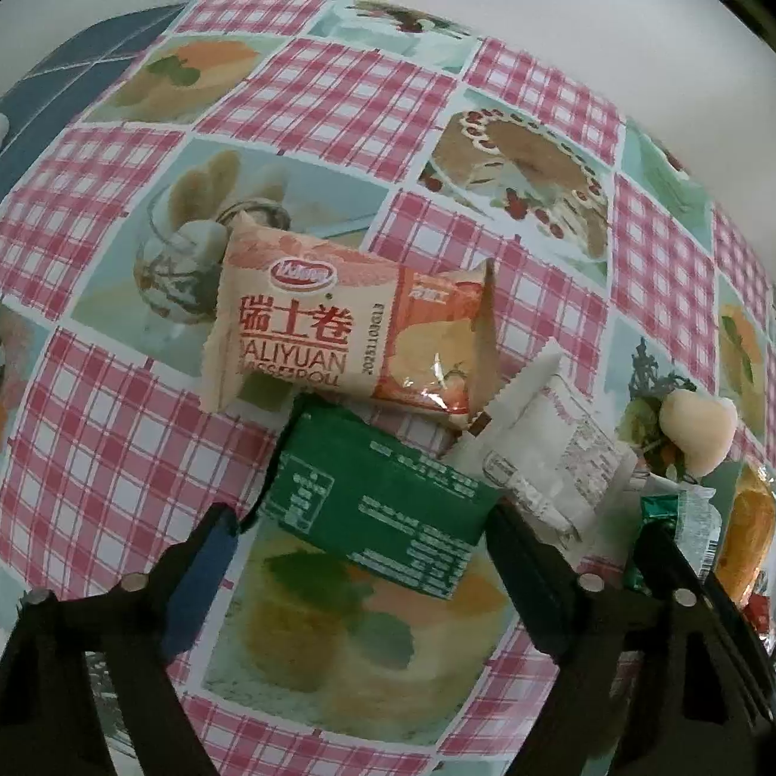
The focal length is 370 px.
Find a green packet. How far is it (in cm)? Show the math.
Pixel: (348, 489)
Opposite edges: (343, 558), (401, 443)
Size in the image = sqrt((401 - 343)^2 + (558 - 443)^2) = 129 px
Actual size ≈ 4.0 cm
Distance = focal length * actual size / size in the image = 370 * 4.0 / 129 = 11.5 cm
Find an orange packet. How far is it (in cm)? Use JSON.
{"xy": [308, 311], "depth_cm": 10.1}
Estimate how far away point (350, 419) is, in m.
0.115
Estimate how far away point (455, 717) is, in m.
0.122
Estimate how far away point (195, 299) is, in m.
0.135
